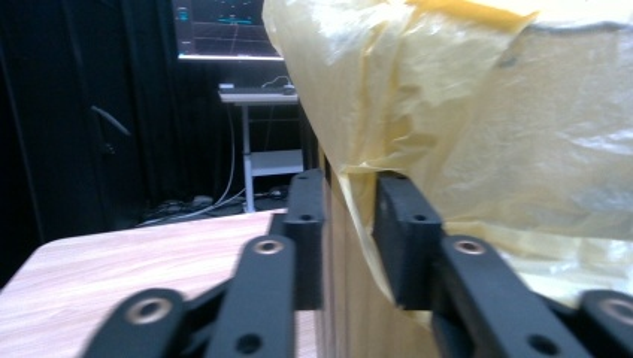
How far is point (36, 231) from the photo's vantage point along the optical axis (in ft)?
3.65

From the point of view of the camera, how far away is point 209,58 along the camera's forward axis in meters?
1.65

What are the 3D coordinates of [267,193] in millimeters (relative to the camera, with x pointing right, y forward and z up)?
(-340, 2235, -89)

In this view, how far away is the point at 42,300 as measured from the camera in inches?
13.76

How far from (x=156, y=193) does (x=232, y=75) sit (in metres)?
0.86

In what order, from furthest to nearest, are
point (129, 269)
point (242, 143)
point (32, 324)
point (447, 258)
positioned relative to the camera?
point (242, 143) → point (129, 269) → point (32, 324) → point (447, 258)

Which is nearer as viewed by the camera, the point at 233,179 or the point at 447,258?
the point at 447,258

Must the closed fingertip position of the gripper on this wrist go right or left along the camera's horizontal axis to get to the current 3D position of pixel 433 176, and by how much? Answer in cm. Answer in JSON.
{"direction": "right", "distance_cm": 2.9}

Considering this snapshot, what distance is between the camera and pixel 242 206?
2.02 meters

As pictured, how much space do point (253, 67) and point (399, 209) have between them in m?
1.87

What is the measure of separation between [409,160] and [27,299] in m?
0.45

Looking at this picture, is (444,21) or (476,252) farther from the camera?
(444,21)

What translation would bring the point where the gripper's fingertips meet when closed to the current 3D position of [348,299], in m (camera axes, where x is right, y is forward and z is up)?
(0.003, 0.014, -0.040)

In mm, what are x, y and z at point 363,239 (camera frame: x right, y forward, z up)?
(14, 99, -18)

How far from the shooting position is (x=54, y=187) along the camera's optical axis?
1179 mm

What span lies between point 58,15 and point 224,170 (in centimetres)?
110.7

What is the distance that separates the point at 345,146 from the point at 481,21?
0.172ft

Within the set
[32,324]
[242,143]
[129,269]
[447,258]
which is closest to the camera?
[447,258]

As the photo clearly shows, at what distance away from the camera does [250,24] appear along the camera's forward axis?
1.67 m

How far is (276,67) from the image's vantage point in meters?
1.84

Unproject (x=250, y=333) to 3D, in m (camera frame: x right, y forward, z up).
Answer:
(-0.010, 0.047, -0.022)

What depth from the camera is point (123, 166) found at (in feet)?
5.00

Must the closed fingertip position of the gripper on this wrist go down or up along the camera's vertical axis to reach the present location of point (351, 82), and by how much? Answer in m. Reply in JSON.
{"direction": "up", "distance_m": 0.036}

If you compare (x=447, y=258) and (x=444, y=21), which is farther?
(x=444, y=21)

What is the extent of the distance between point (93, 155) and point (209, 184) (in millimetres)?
897

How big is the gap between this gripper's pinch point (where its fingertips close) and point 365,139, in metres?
0.03

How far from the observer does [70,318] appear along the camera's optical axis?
1.069ft
